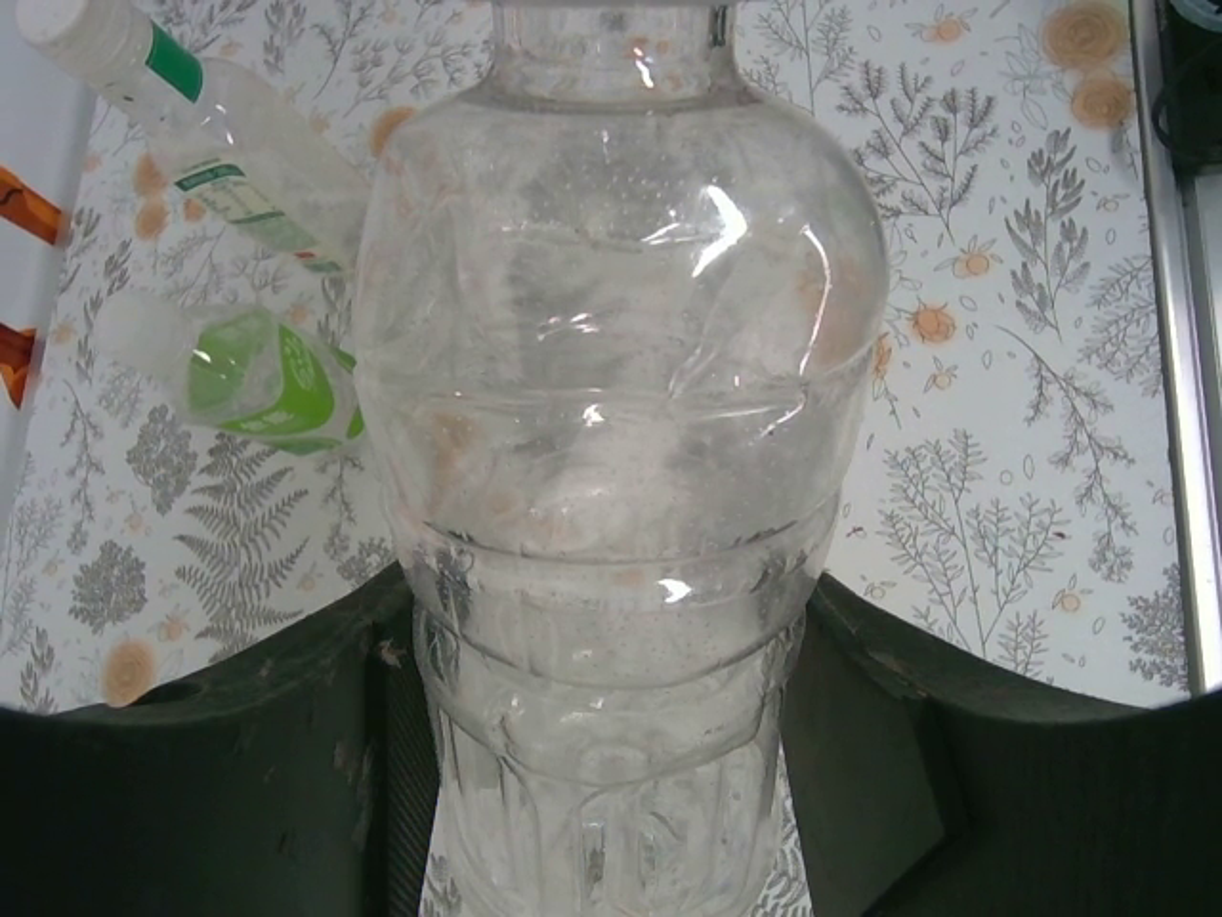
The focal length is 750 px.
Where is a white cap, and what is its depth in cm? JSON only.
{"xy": [142, 329], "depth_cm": 31.5}
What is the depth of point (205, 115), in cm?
35.2
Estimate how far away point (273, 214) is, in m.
0.41
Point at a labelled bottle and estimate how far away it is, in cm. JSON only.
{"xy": [235, 148], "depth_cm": 36.6}
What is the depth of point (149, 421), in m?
0.50
